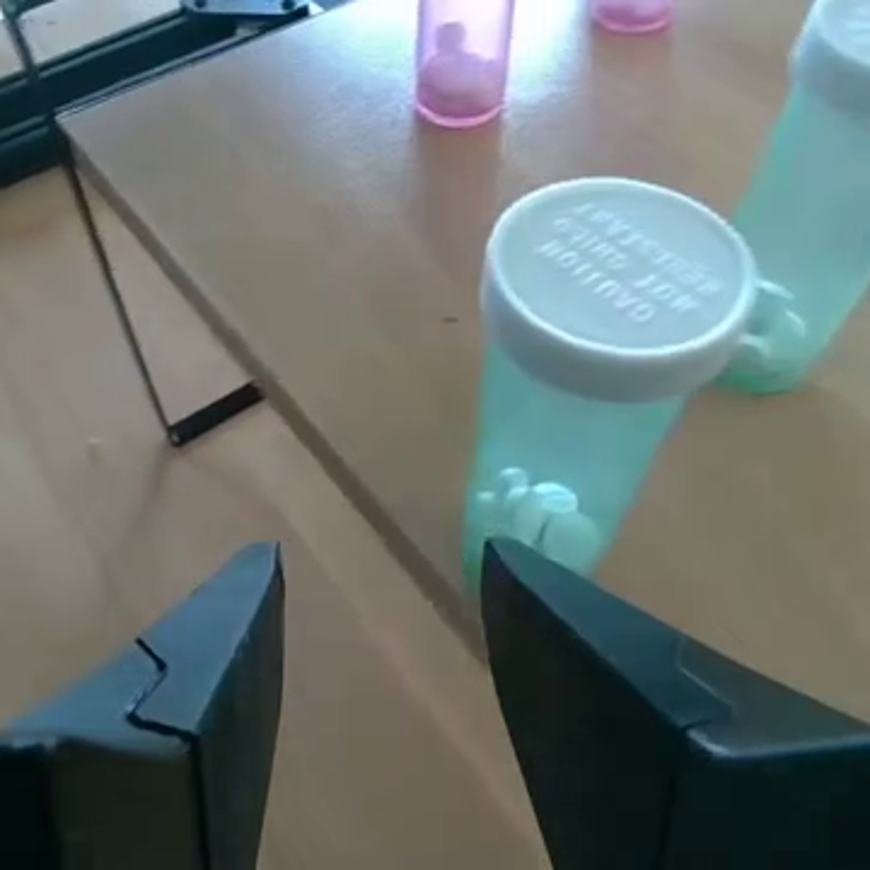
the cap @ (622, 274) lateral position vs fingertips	2.3 centimeters right
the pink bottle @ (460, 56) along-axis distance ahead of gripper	10.7 centimeters
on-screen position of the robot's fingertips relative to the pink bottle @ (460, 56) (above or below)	below
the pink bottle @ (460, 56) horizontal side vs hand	right
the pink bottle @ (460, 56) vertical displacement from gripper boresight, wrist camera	7.5 centimeters up
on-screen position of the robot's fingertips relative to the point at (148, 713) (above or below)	above
